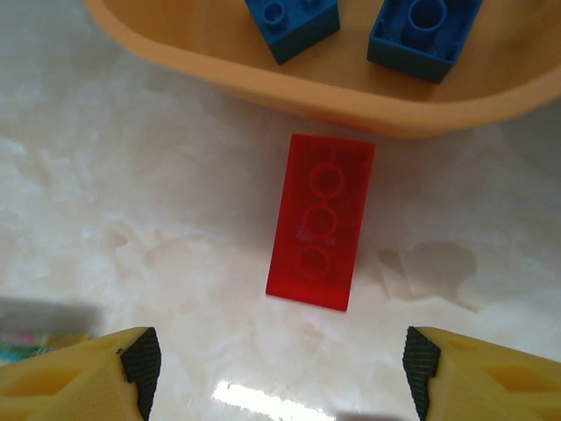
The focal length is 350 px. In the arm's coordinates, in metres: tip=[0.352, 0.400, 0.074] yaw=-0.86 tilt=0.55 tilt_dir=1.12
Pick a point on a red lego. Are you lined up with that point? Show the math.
Red lego: pixel (320, 221)
Going straight down, the gripper lands at: (306, 311)
Gap right in the image ≈ 0.005 m
Gap up in the image ≈ 0.034 m
Image right, in the arm's axes = (cos(yaw), sin(yaw)) = (cos(-0.86), sin(-0.86)) = (0.652, -0.758)
Image up, in the arm's axes = (-sin(yaw), cos(yaw)) = (0.758, 0.652)
Move = gap right × image right + gap up × image up = 0.005 × (0.652, -0.758) + 0.034 × (0.758, 0.652) = (0.029, 0.018) m
New position = tip + move = (0.352, 0.400) + (0.029, 0.018) = (0.381, 0.418) m
Distance to move = √(0.029² + 0.018²) = 0.034 m
Lined up (within 0.02 m)? 0.034 ≥ 0.02, so no
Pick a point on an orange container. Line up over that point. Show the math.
Orange container: pixel (351, 96)
Going straight down, the gripper lands at: (306, 311)
Gap right in the image ≈ 0.019 m
Gap up in the image ≈ 0.064 m
Image right, in the arm's axes = (cos(yaw), sin(yaw)) = (cos(-0.86), sin(-0.86)) = (0.652, -0.758)
Image up, in the arm's axes = (-sin(yaw), cos(yaw)) = (0.758, 0.652)
Move = gap right × image right + gap up × image up = 0.019 × (0.652, -0.758) + 0.064 × (0.758, 0.652) = (0.061, 0.027) m
New position = tip + move = (0.352, 0.400) + (0.061, 0.027) = (0.413, 0.427) m
Distance to move = √(0.061² + 0.027²) = 0.067 m
Already lined up (within 0.02 m)? 0.067 ≥ 0.02, so no
